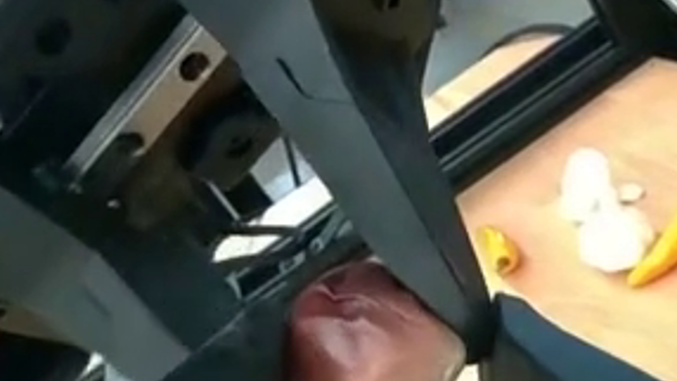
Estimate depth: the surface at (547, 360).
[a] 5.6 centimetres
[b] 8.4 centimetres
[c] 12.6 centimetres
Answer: b
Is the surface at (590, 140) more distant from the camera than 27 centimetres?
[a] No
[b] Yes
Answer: b
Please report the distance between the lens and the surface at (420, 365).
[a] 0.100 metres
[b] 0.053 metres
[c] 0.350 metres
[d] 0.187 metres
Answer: a
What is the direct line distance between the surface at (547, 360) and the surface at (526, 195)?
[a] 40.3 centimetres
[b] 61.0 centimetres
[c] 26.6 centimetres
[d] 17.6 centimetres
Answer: a
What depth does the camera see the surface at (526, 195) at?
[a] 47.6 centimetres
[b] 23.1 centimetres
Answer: a
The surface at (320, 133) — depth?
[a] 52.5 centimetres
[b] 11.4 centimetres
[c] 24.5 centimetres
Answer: b
